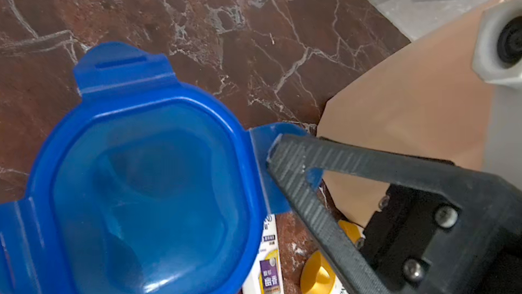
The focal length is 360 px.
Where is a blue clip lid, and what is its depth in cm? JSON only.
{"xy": [124, 246], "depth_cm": 13.2}
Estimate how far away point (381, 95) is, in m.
0.317
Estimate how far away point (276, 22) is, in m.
0.406
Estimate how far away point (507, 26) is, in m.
0.155
